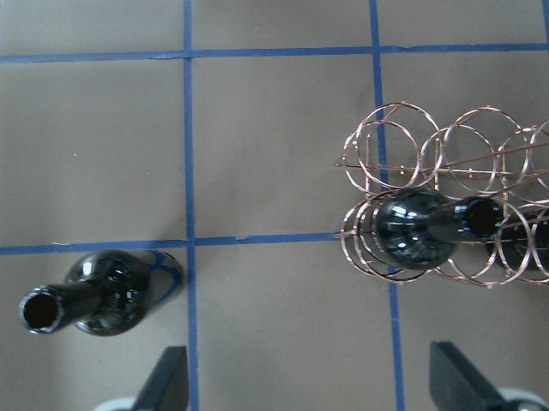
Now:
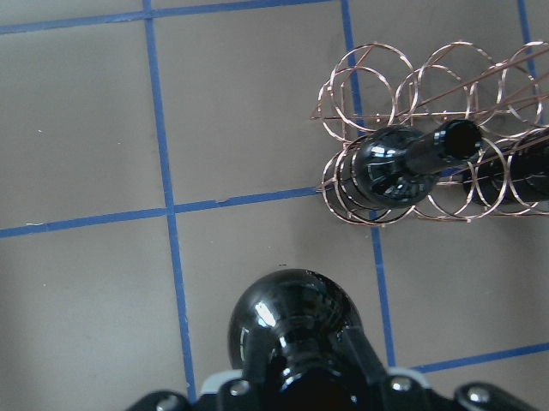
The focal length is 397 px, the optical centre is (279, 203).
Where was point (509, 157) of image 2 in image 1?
[534, 226]
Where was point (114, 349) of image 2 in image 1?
[121, 376]
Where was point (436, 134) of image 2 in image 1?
[456, 208]
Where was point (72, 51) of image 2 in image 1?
[115, 84]
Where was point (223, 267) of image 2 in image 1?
[236, 305]
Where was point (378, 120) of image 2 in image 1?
[402, 172]
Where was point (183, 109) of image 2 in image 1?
[213, 146]
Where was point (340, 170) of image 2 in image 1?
[361, 221]
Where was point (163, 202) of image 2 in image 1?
[184, 234]
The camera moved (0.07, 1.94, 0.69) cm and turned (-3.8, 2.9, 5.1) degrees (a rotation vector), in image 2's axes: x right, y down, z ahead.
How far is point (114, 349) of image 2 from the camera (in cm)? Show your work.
Match in image 1: (121, 376)
Lens distortion: small
With the camera's turn undone = (121, 376) rotated by (3.8, -2.9, -5.1) degrees = (117, 363)
Shift in y = 363 - 349 = 14 px
Pixels from centre = 363 - 203 = 160 px
Depth = (focal length · move down - pixels from centre · move ahead) / shift = (397 · 1.94 - 160 · 0.69) / 14 = (770.18 - 110.4) / 14 = 659.78 / 14 = 47.1 cm
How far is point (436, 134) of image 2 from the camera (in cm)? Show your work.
Match in image 1: (456, 208)
Lens distortion: small
With the camera's turn undone = (456, 208) rotated by (3.8, -2.9, -5.1) degrees = (431, 167)
Shift in y = 167 - 134 = 33 px
Pixels from centre = 167 - 203 = -36 px
Depth = (focal length · move down - pixels from centre · move ahead) / shift = (397 · 1.94 - (-36) · 0.69) / 33 = (770.18 - (-24.84)) / 33 = 795.02 / 33 = 24.1 cm
